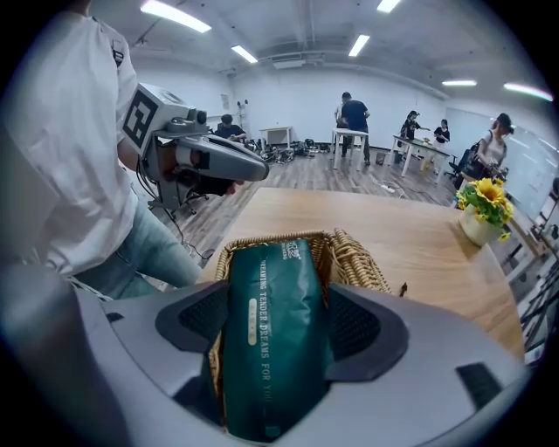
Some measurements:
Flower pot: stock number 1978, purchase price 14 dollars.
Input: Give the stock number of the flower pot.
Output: 1978
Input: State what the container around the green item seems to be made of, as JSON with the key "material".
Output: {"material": "wicker"}
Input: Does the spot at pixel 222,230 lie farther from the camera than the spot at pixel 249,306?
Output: yes
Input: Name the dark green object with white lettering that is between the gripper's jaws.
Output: A sealed package
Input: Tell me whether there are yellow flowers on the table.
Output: Yes, there are yellow flowers on the table.
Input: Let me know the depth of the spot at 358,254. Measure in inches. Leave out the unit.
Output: 4.9
